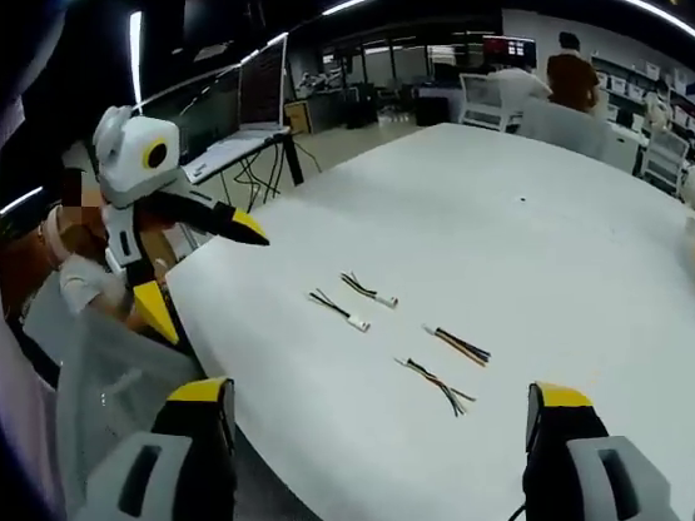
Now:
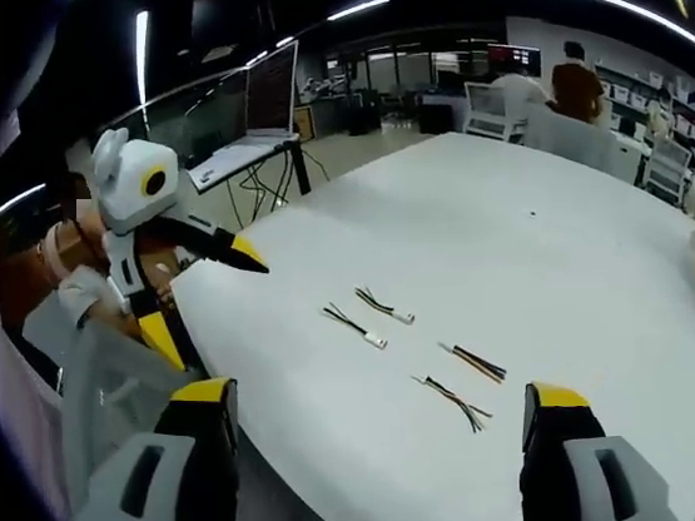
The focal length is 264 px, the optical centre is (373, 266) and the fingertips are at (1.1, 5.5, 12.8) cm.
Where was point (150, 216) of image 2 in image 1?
[151, 190]
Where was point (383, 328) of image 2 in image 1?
[366, 311]
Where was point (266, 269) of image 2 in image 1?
[266, 242]
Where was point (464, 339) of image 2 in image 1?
[447, 322]
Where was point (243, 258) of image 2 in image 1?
[244, 231]
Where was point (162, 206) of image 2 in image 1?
[162, 180]
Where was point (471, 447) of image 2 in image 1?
[455, 432]
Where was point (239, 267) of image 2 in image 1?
[240, 240]
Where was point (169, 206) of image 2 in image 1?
[169, 181]
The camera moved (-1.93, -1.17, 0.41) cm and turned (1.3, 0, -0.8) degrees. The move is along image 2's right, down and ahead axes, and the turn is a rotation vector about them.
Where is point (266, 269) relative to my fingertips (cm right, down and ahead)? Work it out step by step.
In image 1: (266, 242)
Lens distortion: too large to triangulate
Depth: about 25.7 cm
Right of the camera: about -11.2 cm
Down from the camera: about 0.4 cm
From the fingertips = (right, down, depth) - fingertips = (-11.2, 0.4, 25.7) - (1.1, 5.5, 12.8) = (-12.3, -5.1, 12.9) cm
Would closing now pinch that exact spot? no
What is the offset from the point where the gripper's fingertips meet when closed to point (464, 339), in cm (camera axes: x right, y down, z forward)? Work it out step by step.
In image 1: (447, 322)
Lens distortion: too large to triangulate
Depth: about 27.9 cm
Right of the camera: about 10.2 cm
Down from the camera: about 8.3 cm
From the fingertips = (right, down, depth) - fingertips = (10.2, 8.3, 27.9) - (1.1, 5.5, 12.8) = (9.1, 2.8, 15.1) cm
Would closing now pinch that exact spot? no
